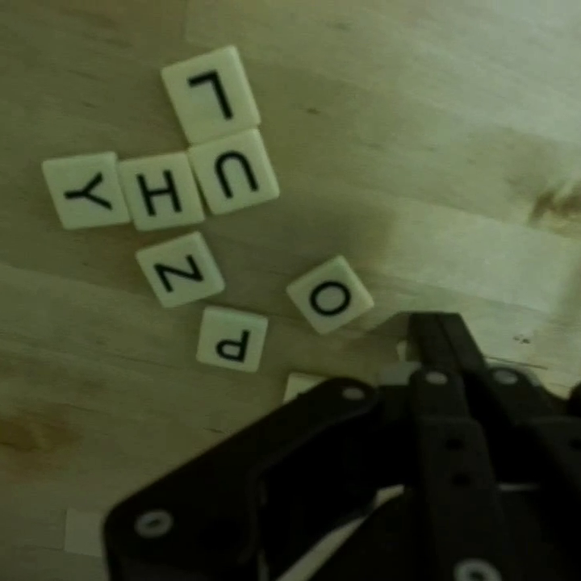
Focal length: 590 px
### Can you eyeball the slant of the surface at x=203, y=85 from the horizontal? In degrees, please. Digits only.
1

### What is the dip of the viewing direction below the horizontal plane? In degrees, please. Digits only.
62

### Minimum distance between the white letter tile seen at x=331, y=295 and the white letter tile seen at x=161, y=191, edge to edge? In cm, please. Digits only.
3.0

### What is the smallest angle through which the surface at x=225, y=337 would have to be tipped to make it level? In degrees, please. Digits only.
0

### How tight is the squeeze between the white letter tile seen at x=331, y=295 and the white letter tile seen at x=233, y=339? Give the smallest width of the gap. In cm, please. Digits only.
1.0

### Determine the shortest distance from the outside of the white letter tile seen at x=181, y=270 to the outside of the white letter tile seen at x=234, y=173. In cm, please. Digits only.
0.9

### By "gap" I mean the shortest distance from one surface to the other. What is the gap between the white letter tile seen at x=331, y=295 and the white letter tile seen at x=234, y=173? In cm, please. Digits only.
2.4

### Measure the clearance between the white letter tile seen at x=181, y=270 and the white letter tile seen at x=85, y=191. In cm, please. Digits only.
0.9

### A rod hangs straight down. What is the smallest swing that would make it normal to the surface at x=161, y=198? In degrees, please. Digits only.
1

